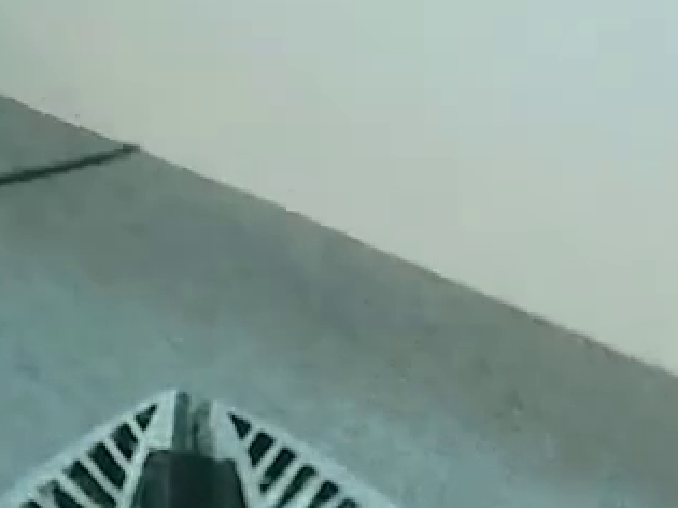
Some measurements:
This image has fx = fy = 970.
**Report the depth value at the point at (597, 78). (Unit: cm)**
44.5 centimeters

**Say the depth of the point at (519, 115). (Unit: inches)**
18.2 inches

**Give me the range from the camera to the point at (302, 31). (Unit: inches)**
18.1 inches

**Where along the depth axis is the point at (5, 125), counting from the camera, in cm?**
48.5 centimeters

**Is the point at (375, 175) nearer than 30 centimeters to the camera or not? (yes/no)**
no

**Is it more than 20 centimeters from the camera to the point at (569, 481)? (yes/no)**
yes

